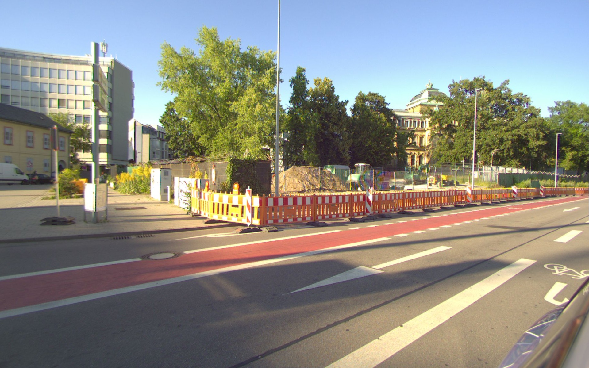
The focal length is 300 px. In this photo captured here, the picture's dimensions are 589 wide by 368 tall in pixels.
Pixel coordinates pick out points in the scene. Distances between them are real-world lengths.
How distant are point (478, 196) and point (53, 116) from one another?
70.6 meters

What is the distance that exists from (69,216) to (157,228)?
3002mm

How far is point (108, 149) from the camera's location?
71.4 metres

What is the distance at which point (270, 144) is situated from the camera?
6455 centimetres

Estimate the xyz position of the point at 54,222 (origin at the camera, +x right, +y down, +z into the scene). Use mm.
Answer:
(-7353, 1259, 9482)

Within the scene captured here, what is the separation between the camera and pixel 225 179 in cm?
1297

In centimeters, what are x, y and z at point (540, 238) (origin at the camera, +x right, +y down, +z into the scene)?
(659, 148, 803)

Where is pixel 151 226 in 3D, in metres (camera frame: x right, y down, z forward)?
(-4.39, 1.40, 9.63)

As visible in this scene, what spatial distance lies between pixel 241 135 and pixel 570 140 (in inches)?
3276

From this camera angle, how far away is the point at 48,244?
7214mm

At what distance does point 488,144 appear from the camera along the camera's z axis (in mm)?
58170

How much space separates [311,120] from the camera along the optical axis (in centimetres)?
4674

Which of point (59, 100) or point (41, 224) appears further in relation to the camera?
point (59, 100)

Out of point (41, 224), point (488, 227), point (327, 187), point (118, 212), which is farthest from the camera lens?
point (327, 187)

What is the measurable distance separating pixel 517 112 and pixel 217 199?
72.9 metres

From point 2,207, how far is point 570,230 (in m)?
21.5

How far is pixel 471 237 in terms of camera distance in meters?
8.23

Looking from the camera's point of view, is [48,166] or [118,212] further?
[48,166]

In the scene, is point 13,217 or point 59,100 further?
point 59,100

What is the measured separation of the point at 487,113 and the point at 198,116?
58.8 meters

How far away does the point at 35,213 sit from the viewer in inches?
446

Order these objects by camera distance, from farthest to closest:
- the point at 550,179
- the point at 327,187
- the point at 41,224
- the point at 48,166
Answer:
the point at 48,166 > the point at 550,179 > the point at 327,187 > the point at 41,224

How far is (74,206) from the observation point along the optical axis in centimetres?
1357
